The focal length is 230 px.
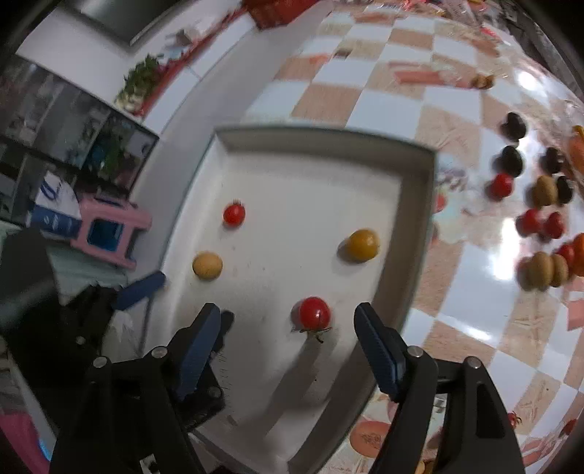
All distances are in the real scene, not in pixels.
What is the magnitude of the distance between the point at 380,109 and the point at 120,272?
5.216 ft

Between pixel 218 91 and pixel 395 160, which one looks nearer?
pixel 395 160

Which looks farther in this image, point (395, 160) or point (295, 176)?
point (295, 176)

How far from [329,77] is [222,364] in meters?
0.331

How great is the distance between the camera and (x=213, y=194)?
22.9 cm

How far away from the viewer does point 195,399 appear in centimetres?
9.1

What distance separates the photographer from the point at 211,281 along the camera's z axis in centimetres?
20.5

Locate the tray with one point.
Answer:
[420,233]

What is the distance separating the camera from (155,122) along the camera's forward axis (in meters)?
1.189

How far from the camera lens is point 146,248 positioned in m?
1.164

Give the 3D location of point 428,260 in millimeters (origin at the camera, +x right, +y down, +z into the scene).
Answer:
(104, 8, 141)

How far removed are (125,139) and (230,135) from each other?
1521mm

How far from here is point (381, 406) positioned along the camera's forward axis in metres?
0.130

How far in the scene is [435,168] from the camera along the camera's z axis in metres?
0.117

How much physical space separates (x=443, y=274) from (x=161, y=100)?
1750mm

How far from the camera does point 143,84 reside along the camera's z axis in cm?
105.1

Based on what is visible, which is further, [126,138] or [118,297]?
[126,138]

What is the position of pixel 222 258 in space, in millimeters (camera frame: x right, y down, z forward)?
(-61, 9, 205)
